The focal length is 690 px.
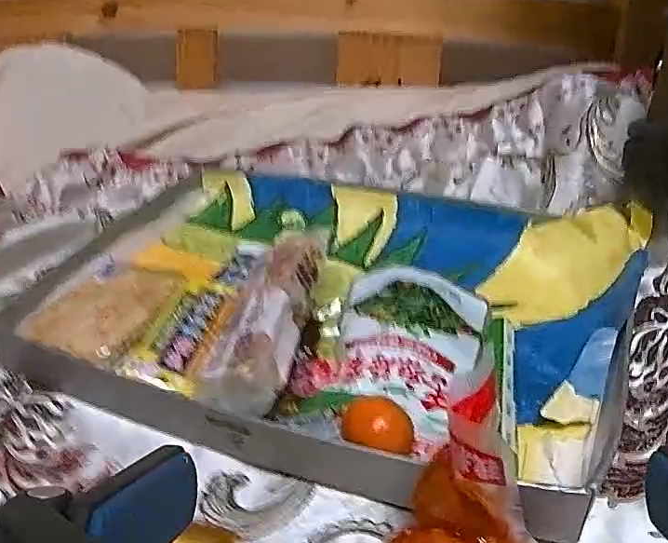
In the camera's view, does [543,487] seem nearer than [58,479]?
Yes

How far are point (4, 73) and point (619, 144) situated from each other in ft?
2.131

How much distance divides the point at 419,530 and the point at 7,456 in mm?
219

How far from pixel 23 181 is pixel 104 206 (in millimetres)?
98

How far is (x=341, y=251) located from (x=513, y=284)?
0.126m

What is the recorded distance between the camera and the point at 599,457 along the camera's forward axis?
0.287 m

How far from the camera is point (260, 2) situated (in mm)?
754

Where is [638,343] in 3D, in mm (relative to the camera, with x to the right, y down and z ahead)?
(178, 42, 380)

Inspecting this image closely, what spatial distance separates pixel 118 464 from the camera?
338 mm

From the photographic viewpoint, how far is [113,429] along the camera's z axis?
1.166 ft

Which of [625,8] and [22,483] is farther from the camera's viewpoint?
[625,8]

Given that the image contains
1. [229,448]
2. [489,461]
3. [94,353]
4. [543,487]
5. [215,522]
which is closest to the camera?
[489,461]

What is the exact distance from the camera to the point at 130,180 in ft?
2.119

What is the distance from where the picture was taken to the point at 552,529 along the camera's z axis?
0.887 feet

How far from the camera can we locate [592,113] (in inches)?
20.60

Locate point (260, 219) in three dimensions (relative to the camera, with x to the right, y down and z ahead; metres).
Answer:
(-0.059, -0.041, 0.547)

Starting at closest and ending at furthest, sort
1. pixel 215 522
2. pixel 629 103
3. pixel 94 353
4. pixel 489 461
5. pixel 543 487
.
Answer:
pixel 489 461, pixel 543 487, pixel 215 522, pixel 94 353, pixel 629 103

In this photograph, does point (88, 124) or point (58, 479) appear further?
point (88, 124)

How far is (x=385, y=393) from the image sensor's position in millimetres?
342

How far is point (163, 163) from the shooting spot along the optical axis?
2.207ft

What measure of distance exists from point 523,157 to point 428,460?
0.368 m

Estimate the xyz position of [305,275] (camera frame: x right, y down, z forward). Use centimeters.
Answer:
(-1.6, 0.2, 40.4)

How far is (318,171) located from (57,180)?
250 millimetres
